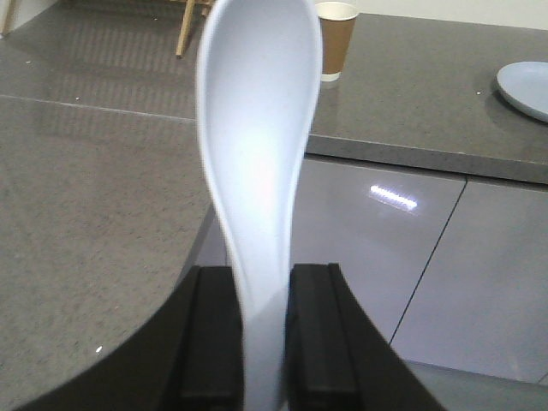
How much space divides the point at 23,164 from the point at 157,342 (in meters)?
0.72

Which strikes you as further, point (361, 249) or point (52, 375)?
point (361, 249)

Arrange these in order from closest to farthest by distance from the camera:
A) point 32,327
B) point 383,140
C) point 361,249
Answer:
point 32,327 < point 383,140 < point 361,249

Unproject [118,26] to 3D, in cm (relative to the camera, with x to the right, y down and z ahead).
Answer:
(-36.4, -41.0, 107.1)

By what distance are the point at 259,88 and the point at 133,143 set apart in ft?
2.11

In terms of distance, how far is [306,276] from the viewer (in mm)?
106

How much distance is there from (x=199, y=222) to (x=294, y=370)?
528mm

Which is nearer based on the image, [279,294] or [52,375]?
[279,294]

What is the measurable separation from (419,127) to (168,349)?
76.8 cm

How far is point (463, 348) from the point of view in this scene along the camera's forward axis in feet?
3.62

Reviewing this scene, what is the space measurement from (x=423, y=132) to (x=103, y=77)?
2.109 ft

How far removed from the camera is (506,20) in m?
1.12

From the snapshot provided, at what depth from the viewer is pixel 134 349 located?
77 millimetres

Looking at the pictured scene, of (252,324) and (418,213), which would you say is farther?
(418,213)

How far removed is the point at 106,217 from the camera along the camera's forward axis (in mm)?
613

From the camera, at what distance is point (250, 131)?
0.384 ft

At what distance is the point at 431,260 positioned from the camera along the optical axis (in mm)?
916

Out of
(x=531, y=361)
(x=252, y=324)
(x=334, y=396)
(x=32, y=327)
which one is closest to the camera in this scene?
(x=334, y=396)

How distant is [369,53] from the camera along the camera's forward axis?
0.99 meters

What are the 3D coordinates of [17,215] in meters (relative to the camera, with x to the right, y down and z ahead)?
(-0.355, 0.038, 0.617)

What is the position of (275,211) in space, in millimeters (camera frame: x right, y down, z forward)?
(3, 6, 108)

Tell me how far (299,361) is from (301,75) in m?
0.08

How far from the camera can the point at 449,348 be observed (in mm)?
1115
